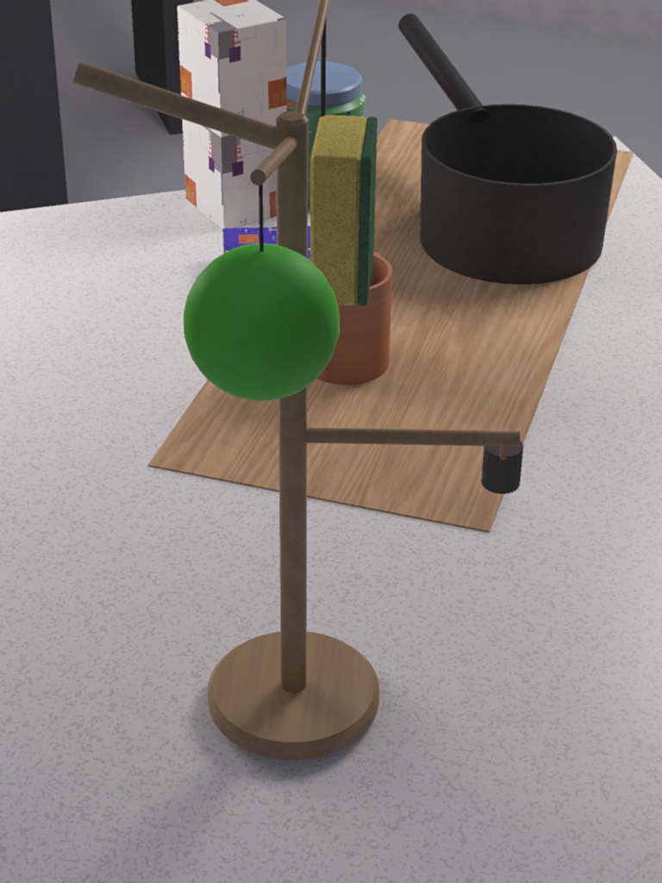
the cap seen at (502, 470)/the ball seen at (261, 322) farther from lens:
The cap.
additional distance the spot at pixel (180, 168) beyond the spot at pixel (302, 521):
239 centimetres.
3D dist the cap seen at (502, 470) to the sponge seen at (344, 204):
18 centimetres.
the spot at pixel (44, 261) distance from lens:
145 centimetres.
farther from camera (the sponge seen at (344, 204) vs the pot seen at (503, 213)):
The pot.
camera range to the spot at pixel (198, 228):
150 centimetres.
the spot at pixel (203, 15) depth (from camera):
142 centimetres.
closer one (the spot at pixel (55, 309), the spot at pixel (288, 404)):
The spot at pixel (288, 404).
